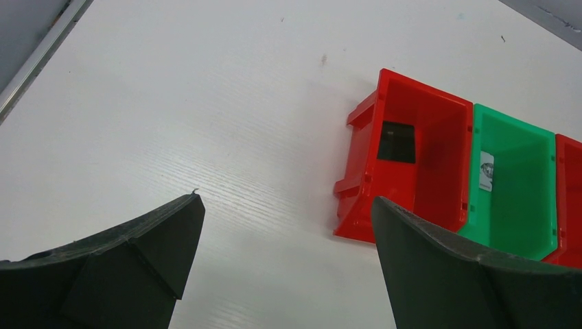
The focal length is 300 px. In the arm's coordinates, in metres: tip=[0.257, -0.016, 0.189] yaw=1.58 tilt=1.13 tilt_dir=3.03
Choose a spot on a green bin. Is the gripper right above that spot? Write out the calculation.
Green bin: pixel (512, 222)
Going straight down, the gripper lands at: (250, 220)
Gap right in the image ≈ 0.326 m
Gap up in the image ≈ 0.001 m
Image right, in the arm's axes = (cos(yaw), sin(yaw)) = (cos(1.58), sin(1.58)) = (-0.009, 1.000)
Image up, in the arm's axes = (-sin(yaw), cos(yaw)) = (-1.000, -0.009)
Move = gap right × image right + gap up × image up = 0.326 × (-0.009, 1.000) + 0.001 × (-1.000, -0.009) = (-0.004, 0.326) m
Target = tip + move = (0.257, -0.016) + (-0.004, 0.326) = (0.253, 0.310) m
Length of the move = √((-0.004)² + 0.326²) = 0.326 m
Lined up (within 0.02 m)? 0.326 ≥ 0.02, so no
